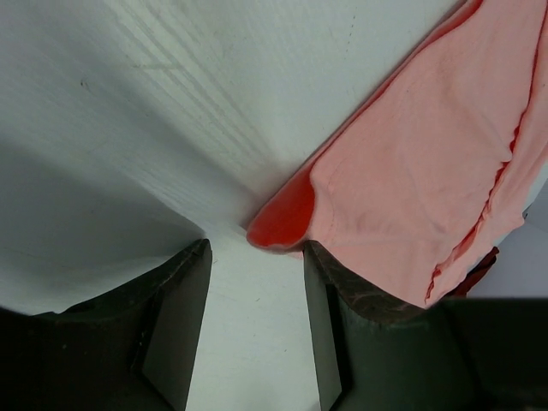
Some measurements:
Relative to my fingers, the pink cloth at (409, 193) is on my right.
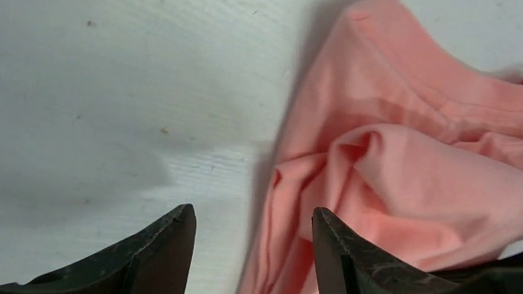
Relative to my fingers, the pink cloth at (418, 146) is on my right.
